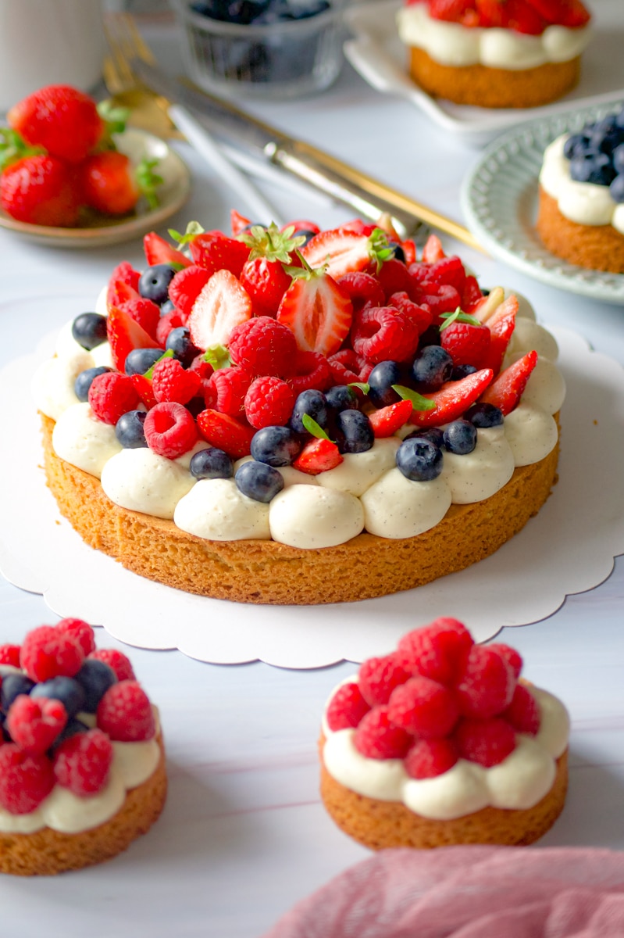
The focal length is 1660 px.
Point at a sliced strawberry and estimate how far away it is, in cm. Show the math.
Location: (315, 311)
Opposite edges: (301, 252), (329, 355)
Span in pixels = √((329 − 301)² + (355 − 252)²) = 107 px
Actual span ≈ 4.0 cm
Distance from the camera = focal length × actual span ÷ span in pixels = 1660 × 4.0 ÷ 107 = 62.1 cm
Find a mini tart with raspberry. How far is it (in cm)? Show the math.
Location: (443, 746)
Opposite edges: (319, 744), (567, 747)
Span in pixels = √((567 − 319)² + (747 − 744)²) = 248 px
Actual span ≈ 7.8 cm
Distance from the camera = focal length × actual span ÷ span in pixels = 1660 × 7.8 ÷ 248 = 52.2 cm
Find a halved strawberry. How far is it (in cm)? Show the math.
Location: (454, 399)
Opposite edges: (415, 423), (492, 372)
Span in pixels = √((492 − 415)² + (423 − 372)²) = 92 px
Actual span ≈ 3.5 cm
Distance from the camera = focal length × actual span ÷ span in pixels = 1660 × 3.5 ÷ 92 = 63.2 cm
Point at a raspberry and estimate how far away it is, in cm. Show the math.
Location: (436, 650)
Opposite edges: (400, 661), (472, 638)
Span in pixels = √((472 − 400)² + (661 − 638)²) = 76 px
Actual span ≈ 2.4 cm
Distance from the camera = focal length × actual span ÷ span in pixels = 1660 × 2.4 ÷ 76 = 52.4 cm
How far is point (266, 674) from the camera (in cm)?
59.5
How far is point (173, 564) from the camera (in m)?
0.622
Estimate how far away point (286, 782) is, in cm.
56.1
